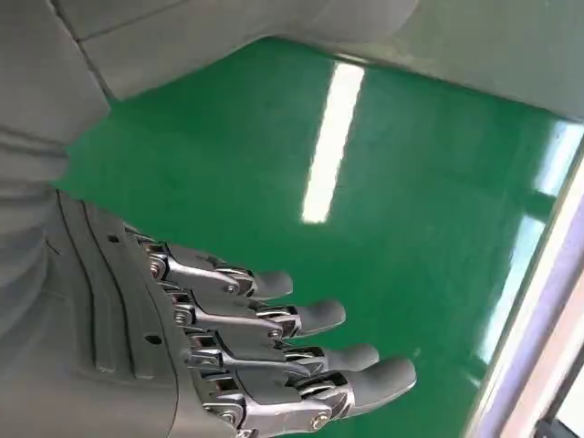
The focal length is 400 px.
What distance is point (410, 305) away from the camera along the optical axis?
1.661 feet

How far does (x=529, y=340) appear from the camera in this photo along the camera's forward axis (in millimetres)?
2203

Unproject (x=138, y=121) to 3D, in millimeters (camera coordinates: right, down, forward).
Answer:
(-113, -72, 303)

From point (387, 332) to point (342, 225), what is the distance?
18.5cm

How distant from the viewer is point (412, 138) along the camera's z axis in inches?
15.99

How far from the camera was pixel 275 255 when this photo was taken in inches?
15.56

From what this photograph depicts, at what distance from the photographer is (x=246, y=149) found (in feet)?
1.12

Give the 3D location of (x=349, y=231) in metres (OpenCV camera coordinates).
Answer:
(0.063, 0.013, 0.420)

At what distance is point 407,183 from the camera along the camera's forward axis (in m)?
0.43

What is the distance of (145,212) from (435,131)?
0.30 m

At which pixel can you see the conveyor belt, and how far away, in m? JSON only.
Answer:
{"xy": [378, 229], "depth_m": 0.436}

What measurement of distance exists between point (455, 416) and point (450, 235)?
39.3 cm

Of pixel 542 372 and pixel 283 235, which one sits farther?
pixel 542 372

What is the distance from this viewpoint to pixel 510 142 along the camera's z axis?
47.1 centimetres

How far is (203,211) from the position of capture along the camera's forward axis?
35.0 centimetres

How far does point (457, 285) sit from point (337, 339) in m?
0.19

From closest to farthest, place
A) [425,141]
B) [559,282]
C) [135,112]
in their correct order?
[135,112]
[425,141]
[559,282]

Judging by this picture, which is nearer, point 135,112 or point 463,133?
point 135,112
